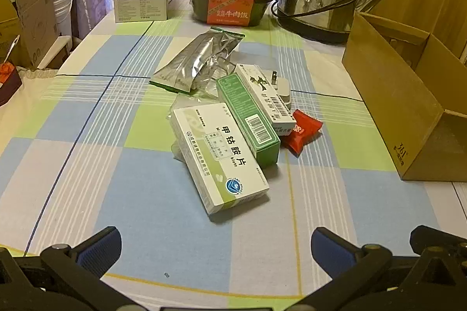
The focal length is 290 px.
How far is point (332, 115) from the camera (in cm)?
45.2
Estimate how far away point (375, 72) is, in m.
0.436
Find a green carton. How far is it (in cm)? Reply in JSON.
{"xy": [262, 139], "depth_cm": 31.7}
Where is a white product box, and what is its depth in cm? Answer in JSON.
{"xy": [227, 176], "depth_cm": 30.3}
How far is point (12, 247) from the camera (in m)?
0.257
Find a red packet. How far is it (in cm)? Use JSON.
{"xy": [307, 125], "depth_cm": 40.1}
